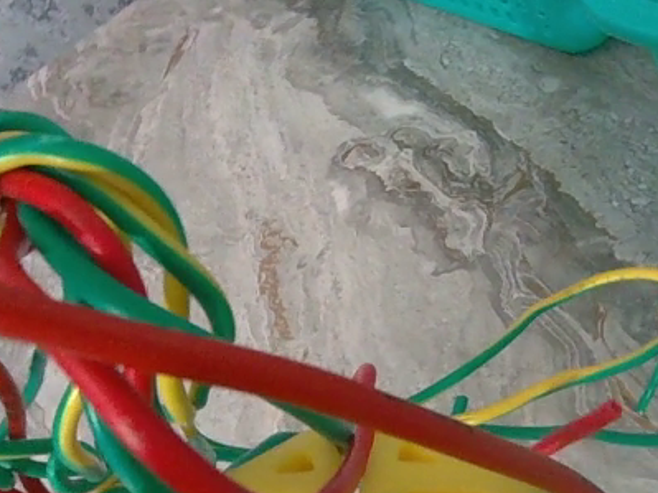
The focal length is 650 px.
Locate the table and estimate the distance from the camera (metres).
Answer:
(361, 152), 0.326 metres

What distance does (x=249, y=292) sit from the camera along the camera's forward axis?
29.9 centimetres

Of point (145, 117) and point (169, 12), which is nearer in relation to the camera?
point (145, 117)

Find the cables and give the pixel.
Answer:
[65, 300]

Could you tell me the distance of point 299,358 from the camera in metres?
0.268

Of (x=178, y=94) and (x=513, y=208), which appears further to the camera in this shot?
(x=178, y=94)

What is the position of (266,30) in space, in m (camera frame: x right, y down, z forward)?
(-0.042, -0.145, 0.426)

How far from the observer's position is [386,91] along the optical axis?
346 mm

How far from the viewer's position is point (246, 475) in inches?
3.05

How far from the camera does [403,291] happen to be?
269 millimetres

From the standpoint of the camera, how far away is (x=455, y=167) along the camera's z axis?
0.297 metres

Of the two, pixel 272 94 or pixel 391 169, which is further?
pixel 272 94

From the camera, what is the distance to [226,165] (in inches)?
14.08

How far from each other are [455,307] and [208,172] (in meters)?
0.171

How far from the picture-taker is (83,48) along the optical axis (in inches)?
19.97

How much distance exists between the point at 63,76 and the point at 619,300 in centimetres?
43.0

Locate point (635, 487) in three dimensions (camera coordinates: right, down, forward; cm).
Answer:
(9.4, 7.4, 19.7)

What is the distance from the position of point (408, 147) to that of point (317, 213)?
0.056 m

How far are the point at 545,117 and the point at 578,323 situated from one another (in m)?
0.108
